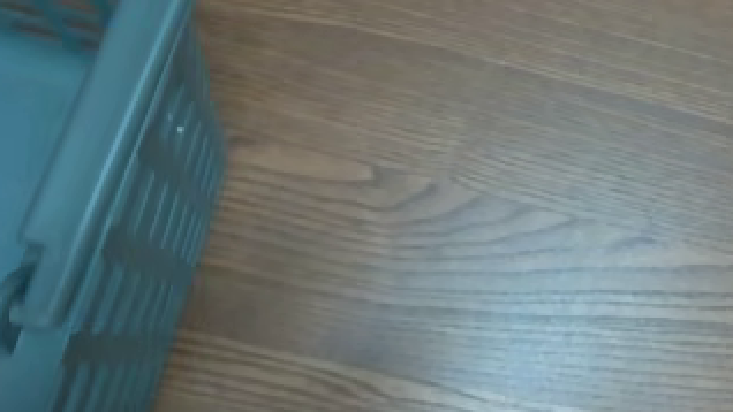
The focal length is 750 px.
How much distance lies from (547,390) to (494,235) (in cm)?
10.2

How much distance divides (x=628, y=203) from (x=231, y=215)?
25.0cm

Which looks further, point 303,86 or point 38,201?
point 303,86

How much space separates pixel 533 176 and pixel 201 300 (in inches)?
8.53

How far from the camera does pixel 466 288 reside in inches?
18.23

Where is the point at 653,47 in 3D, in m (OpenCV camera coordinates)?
(0.196, -0.110, 0.491)

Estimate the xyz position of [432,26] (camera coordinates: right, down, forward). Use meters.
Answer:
(0.045, -0.118, 0.498)

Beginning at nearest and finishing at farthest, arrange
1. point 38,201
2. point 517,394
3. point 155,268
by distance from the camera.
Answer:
point 38,201
point 155,268
point 517,394

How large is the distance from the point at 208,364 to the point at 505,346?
17.6 cm

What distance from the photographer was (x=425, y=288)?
1.521 ft

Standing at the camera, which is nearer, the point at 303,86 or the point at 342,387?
the point at 342,387

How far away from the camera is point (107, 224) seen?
0.662 ft

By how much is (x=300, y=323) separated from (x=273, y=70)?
6.32 inches

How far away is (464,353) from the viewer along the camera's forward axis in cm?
45.5

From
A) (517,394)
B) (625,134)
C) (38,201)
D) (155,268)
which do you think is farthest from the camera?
(625,134)

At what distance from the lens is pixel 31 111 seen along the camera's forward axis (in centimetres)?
48.1

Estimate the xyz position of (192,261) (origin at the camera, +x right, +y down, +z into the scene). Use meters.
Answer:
(-0.089, 0.030, 0.418)

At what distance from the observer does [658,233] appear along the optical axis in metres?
0.466

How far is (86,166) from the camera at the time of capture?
0.197 meters

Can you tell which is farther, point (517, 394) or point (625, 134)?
point (625, 134)

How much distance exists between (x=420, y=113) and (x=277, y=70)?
9.4 centimetres

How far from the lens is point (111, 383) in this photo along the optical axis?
0.331 meters

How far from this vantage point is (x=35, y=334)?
19.7cm
